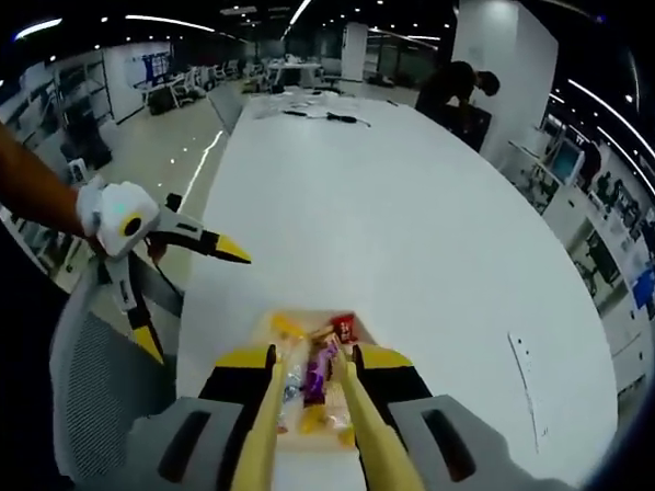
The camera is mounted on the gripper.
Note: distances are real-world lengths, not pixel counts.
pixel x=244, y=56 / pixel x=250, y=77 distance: 2.2ft
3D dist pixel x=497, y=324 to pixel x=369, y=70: 21.4ft
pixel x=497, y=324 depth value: 1.1ft
